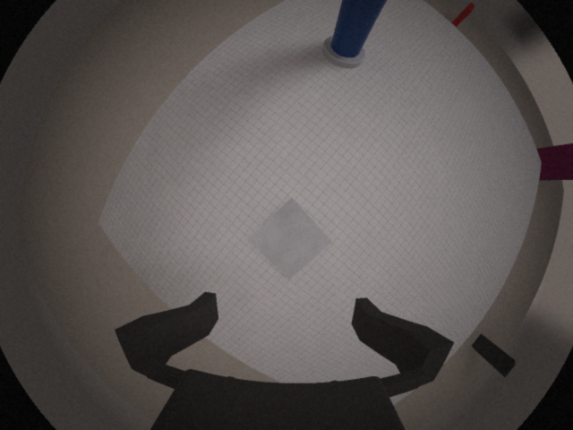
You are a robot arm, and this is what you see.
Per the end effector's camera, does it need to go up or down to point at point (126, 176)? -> up
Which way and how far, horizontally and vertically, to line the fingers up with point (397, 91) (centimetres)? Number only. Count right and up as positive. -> [+22.9, +30.8]
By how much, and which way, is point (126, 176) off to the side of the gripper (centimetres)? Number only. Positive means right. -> -35.9
